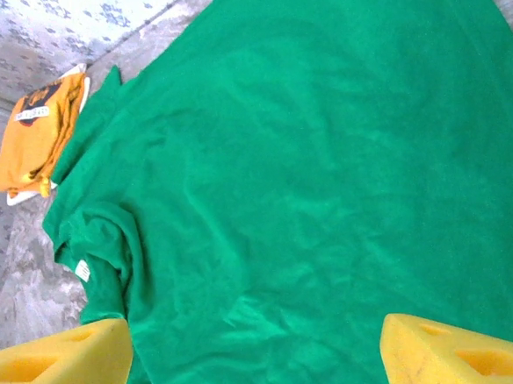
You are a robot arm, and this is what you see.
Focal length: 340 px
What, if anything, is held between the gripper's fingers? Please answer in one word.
Nothing

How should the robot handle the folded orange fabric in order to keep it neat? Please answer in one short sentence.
It should lift the fabric from beneath with a gentle grip so that the folds remain in place.

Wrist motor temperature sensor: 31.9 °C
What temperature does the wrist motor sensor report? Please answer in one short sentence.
The wrist motor sensor reports 31.9 °C.

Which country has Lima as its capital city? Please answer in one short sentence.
Lima is the capital city of Peru.

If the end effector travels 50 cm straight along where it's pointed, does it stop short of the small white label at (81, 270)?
no

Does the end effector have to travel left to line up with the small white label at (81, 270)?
yes

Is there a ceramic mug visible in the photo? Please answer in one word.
No

